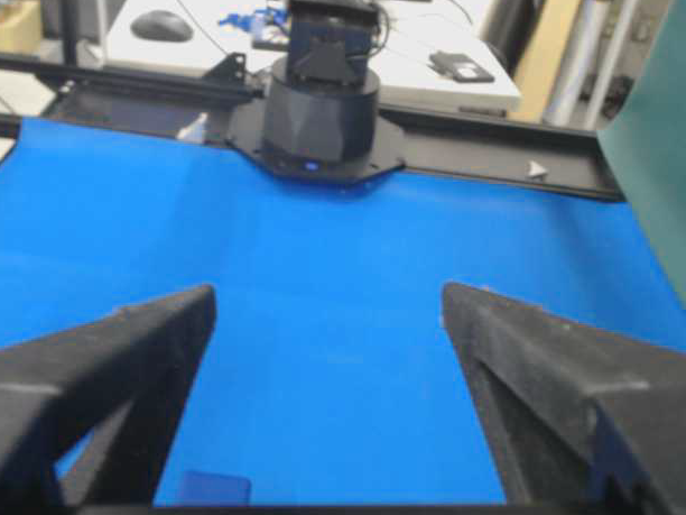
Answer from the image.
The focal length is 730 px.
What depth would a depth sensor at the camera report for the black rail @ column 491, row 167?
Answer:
About 0.865 m.
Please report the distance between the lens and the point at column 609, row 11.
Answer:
About 2.864 m.
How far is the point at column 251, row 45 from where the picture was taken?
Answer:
About 1.123 m.
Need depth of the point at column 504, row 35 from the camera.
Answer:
About 2.928 m.
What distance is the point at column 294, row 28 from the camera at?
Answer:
About 0.754 m.
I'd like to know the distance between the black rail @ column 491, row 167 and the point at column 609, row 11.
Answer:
About 2.342 m.
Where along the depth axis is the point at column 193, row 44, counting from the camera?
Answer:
About 1.097 m.
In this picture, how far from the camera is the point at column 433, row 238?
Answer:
About 0.728 m.
